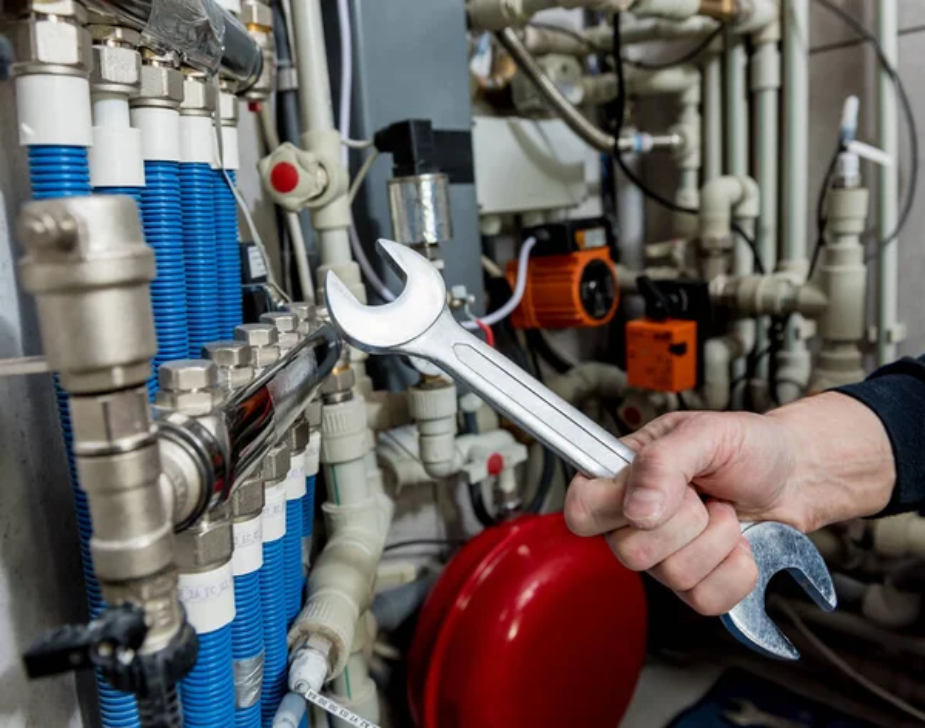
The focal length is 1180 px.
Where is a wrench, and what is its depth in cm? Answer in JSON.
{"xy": [552, 421], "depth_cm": 62.9}
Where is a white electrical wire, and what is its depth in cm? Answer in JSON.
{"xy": [255, 236], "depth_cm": 77.1}
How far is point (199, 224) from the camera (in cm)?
66.9
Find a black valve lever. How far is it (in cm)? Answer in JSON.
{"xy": [90, 643], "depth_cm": 47.0}
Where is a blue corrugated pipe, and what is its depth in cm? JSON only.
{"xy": [165, 259], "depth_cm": 62.3}
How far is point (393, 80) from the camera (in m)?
0.956
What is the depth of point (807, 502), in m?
0.763
